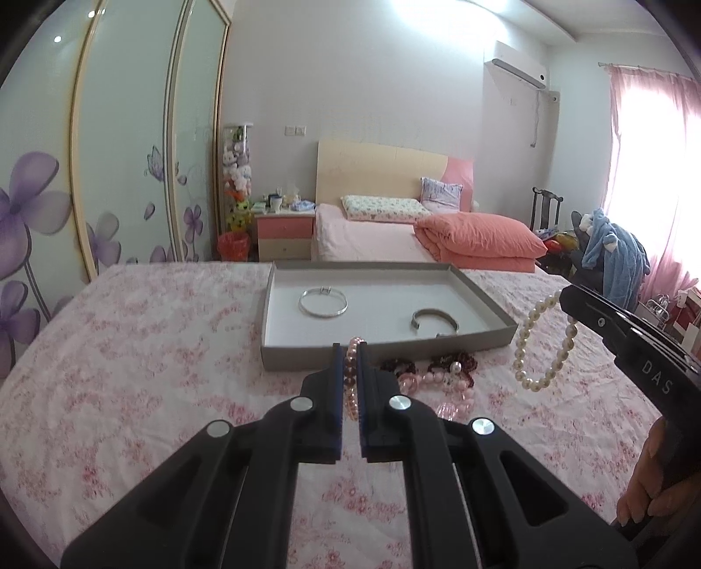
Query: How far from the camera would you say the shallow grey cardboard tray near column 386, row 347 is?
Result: The camera is 27.2 centimetres from the shallow grey cardboard tray near column 386, row 347.
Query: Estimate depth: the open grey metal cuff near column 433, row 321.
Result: I'd say 36.7 centimetres.
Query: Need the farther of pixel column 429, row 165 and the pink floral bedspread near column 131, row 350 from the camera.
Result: Pixel column 429, row 165 is the more distant one.
